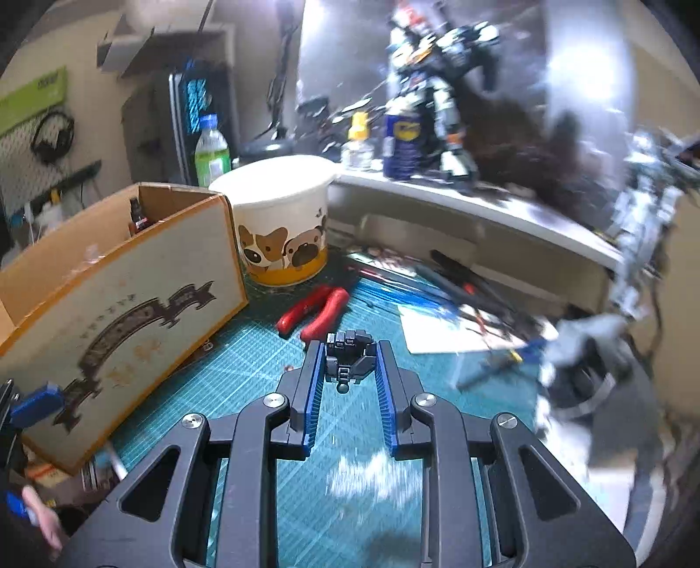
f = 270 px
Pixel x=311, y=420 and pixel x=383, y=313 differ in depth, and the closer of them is pixel x=311, y=420.
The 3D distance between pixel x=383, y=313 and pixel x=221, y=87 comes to 24 in.
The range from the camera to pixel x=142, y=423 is 7 in.
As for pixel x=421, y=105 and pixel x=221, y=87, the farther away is pixel x=221, y=87.
